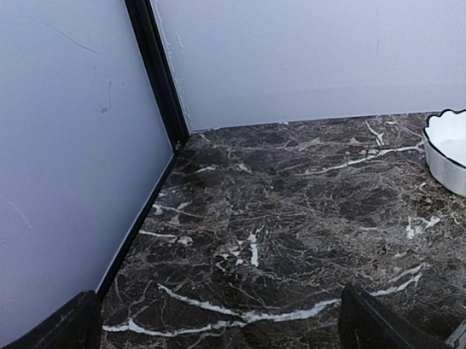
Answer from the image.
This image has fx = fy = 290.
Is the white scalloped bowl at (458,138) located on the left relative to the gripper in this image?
No.
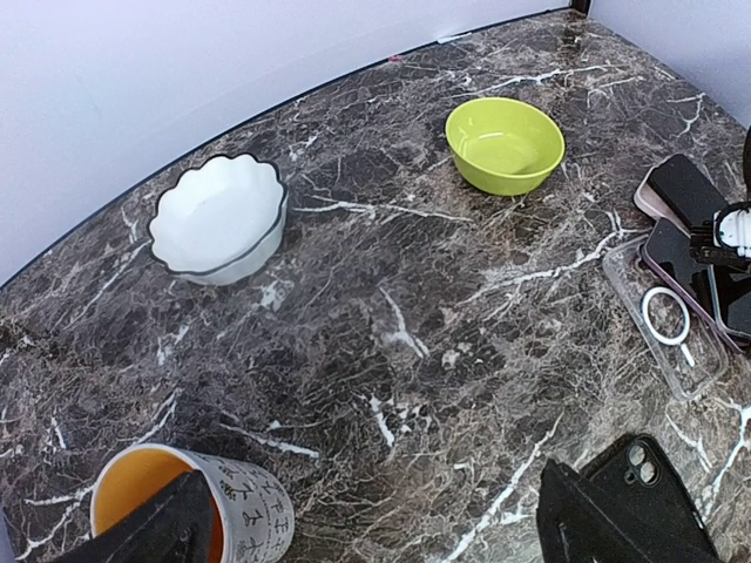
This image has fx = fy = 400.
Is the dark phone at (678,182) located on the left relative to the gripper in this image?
No.
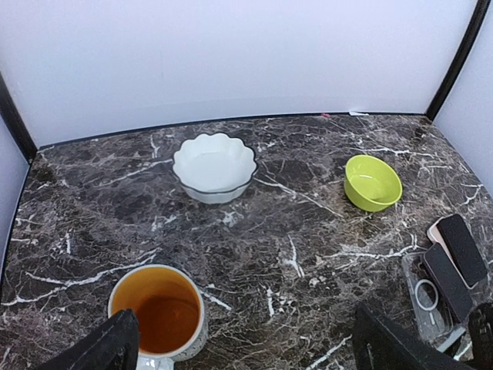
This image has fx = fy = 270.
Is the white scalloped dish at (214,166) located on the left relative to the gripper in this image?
Yes.
